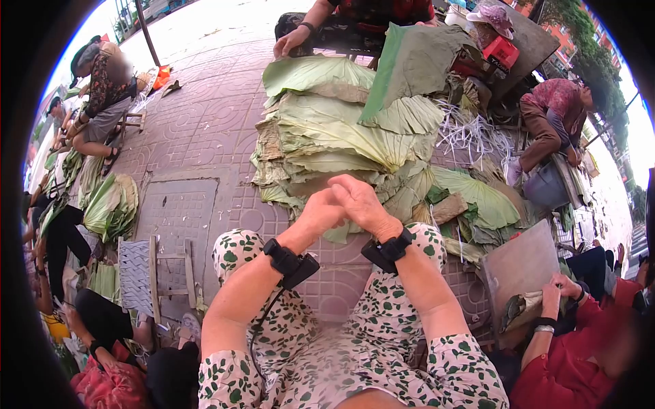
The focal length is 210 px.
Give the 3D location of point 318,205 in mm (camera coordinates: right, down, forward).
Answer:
(-39, -14, 331)

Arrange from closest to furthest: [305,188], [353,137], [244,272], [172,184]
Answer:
1. [244,272]
2. [353,137]
3. [305,188]
4. [172,184]

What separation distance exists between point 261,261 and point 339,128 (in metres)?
0.363

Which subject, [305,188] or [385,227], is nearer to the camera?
[385,227]

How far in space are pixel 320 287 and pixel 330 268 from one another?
0.256ft

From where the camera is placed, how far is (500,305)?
1.365ft

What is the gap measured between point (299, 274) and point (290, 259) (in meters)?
0.047

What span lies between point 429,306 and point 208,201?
0.861 m

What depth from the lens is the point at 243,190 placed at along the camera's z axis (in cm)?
78.3

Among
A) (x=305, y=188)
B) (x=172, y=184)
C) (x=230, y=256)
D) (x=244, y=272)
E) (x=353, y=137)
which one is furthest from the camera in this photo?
(x=172, y=184)

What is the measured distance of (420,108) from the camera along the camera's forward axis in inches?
24.09

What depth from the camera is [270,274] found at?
28.6 centimetres

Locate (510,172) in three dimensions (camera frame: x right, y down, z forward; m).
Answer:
(1.070, -0.265, 1.008)

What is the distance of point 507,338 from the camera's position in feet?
1.241

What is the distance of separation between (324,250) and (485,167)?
103.3cm

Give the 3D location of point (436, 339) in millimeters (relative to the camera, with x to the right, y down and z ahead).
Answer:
(140, 189, 252)

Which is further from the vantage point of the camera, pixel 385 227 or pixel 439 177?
pixel 439 177

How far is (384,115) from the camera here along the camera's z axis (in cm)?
53.8

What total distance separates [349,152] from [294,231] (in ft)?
0.871

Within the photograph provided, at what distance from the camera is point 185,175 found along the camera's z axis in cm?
77.6

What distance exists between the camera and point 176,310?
0.589m

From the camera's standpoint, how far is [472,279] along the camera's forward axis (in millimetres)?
785

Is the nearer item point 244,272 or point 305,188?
point 244,272
